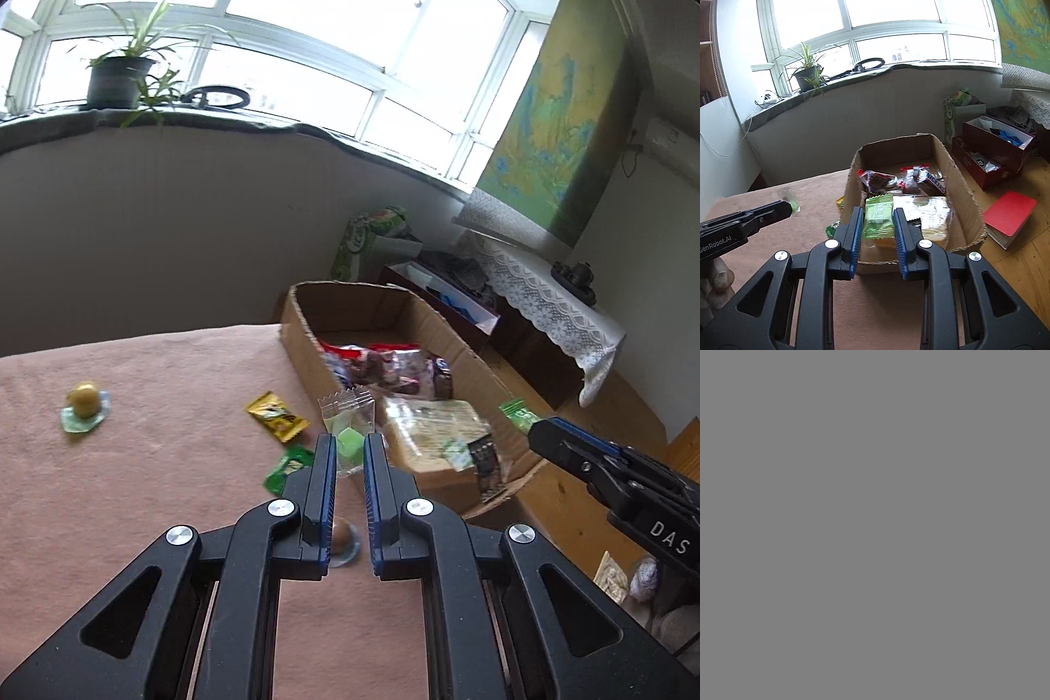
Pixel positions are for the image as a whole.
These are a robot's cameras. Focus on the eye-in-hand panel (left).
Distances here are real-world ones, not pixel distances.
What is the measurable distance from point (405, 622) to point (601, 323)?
1142mm

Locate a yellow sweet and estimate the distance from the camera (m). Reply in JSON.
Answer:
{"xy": [83, 402], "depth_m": 0.183}

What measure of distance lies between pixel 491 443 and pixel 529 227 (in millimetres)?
1458

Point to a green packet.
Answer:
(287,470)

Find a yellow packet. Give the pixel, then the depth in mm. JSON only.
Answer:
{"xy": [276, 416], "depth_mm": 256}

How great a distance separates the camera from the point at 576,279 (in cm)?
104.3

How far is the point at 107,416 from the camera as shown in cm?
19.8

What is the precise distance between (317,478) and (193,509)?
142 millimetres

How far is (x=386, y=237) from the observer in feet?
2.677

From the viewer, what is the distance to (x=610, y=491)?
0.098m

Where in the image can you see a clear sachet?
(348, 426)

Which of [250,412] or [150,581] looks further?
[250,412]

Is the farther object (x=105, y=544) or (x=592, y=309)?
(x=592, y=309)

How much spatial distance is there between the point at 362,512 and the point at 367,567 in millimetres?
44

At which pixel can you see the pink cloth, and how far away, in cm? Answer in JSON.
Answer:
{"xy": [87, 517], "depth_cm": 13.8}

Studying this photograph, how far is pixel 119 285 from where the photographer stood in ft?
1.907

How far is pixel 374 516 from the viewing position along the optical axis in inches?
3.05

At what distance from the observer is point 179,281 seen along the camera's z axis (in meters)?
0.677

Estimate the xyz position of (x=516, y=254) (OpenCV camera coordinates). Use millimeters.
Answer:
(654, -378, 1146)

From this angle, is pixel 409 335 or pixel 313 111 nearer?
pixel 409 335

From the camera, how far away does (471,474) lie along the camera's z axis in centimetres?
23.8

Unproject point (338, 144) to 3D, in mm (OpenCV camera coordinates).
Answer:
(-27, -478, 668)
